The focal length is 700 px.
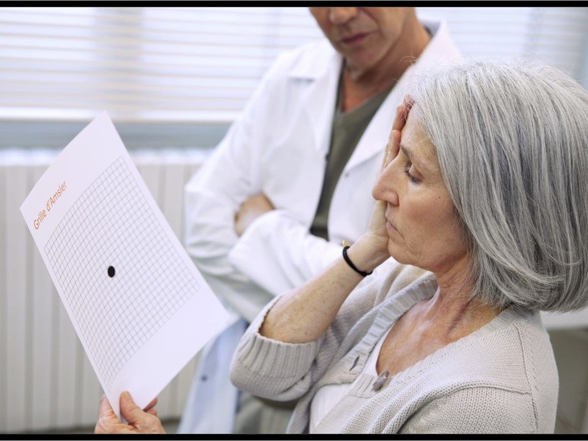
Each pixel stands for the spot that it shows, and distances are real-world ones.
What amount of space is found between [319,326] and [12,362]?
1.54 m

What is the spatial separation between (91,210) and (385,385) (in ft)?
1.47

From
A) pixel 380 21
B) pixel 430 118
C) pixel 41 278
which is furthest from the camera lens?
pixel 41 278

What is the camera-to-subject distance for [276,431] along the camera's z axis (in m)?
1.37

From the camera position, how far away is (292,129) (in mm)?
1550

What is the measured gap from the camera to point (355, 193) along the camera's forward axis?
1425mm

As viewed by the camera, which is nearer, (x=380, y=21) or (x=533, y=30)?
(x=380, y=21)

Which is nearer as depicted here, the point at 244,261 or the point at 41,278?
the point at 244,261

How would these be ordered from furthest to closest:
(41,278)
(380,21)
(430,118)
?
(41,278), (380,21), (430,118)

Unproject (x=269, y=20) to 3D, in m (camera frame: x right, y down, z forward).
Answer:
(-0.08, -0.65, 2.29)

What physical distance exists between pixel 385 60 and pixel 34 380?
1584 millimetres

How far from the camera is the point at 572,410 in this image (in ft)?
7.25

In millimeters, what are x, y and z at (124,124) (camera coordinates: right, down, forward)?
(-564, -321, 2328)

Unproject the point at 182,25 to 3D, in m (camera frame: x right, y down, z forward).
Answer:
(-0.36, -0.62, 2.23)

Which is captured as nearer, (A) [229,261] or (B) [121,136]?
(A) [229,261]

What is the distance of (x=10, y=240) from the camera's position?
2122 mm

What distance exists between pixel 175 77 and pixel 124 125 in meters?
0.24

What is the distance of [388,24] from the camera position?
4.54 feet

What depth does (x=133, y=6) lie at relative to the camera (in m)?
2.16

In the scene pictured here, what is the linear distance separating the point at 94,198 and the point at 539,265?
55 centimetres

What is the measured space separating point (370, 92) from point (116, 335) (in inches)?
33.6

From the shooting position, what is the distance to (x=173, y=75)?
2251mm

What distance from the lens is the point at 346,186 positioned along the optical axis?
4.76 feet
